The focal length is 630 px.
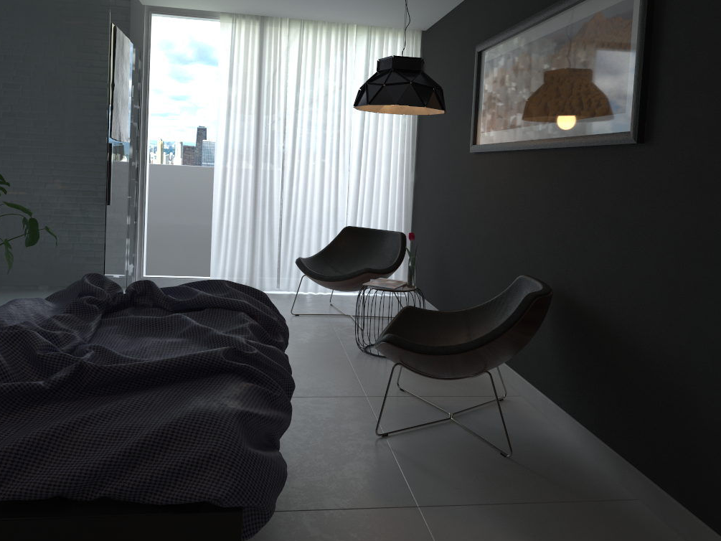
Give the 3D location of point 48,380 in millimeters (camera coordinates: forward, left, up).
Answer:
(1860, 900, -316)

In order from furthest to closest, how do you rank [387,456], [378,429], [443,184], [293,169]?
[293,169]
[443,184]
[378,429]
[387,456]

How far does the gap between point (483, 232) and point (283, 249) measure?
2300mm

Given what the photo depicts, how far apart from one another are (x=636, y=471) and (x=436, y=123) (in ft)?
11.2

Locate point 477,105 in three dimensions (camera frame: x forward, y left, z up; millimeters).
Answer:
(4213, -793, 1118)

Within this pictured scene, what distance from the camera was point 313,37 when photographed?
5.53m

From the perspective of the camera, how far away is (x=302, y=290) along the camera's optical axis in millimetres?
5938

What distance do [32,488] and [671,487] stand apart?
202cm

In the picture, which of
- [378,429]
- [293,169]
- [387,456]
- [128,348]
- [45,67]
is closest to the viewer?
[128,348]

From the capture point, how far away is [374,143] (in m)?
5.77

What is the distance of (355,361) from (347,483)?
1530 mm

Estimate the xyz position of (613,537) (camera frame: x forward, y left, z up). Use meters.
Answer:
(2.21, -0.84, -0.88)

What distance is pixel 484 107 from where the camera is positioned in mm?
4103

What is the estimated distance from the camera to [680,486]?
2245 millimetres

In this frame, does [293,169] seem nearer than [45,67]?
No

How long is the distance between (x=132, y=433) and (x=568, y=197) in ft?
7.27

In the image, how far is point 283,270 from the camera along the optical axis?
5859 millimetres

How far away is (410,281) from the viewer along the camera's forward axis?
410cm

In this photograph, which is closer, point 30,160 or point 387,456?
point 387,456

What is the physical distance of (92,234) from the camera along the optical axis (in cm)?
447

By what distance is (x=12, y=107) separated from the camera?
424 cm

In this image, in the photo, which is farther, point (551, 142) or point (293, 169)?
point (293, 169)

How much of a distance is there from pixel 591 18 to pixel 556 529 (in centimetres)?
211
